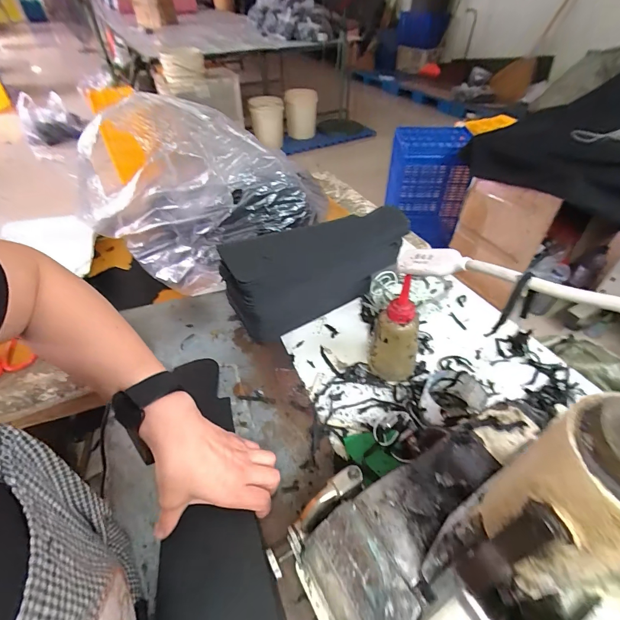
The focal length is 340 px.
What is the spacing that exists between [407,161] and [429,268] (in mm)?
1696

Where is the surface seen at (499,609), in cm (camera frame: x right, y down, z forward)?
(11.9, 18.8, 21.6)

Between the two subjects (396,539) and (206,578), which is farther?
(206,578)

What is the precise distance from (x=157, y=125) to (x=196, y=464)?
1.538 feet

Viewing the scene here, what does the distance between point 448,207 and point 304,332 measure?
161.3 centimetres

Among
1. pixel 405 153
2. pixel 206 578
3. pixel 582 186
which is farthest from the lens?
pixel 405 153

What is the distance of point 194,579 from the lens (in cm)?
31.6

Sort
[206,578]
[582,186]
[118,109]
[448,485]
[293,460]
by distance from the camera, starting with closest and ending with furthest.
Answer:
[448,485], [206,578], [293,460], [118,109], [582,186]

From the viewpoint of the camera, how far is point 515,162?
4.610 feet

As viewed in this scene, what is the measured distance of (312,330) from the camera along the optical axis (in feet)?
1.824

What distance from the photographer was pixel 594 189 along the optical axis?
51.73 inches

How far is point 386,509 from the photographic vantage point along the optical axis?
0.251m

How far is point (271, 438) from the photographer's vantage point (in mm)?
430

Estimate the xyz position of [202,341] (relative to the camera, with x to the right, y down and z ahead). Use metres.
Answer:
(-0.168, 0.049, 0.535)

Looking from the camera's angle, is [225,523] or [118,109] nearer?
[225,523]

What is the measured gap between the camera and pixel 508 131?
1.381 metres

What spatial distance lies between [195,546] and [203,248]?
442 mm

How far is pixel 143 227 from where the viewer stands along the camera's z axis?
0.668 meters

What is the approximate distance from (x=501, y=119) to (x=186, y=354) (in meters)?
2.022

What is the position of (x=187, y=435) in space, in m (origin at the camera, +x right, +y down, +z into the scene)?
(-0.111, 0.113, 0.312)

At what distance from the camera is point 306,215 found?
1.914 feet

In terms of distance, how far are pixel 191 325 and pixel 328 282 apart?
235mm

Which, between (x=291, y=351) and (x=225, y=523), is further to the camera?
(x=291, y=351)
